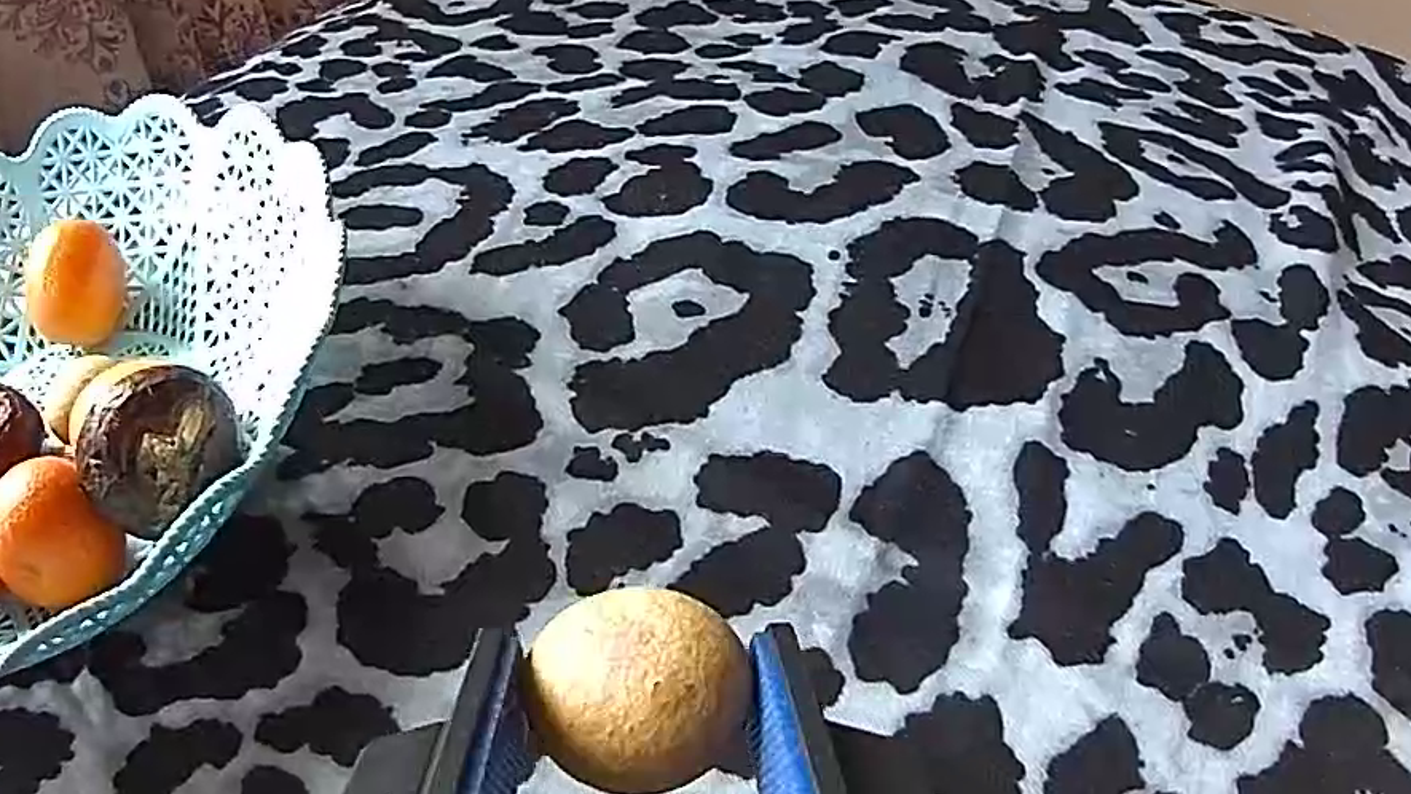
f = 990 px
Operator: is the brown round fruit at pixel (640, 680) over 0.6 in wide
Robot: Yep.
Operator: What distance is there between the light blue lattice basket at pixel (224, 219) and the brown round fruit at pixel (640, 680)?
Robot: They're about 9.5 in apart.
Operator: For this image, determine the depth of the leopard-print bedspread at pixel (1303, 464).
Robot: That's 8.2 in.
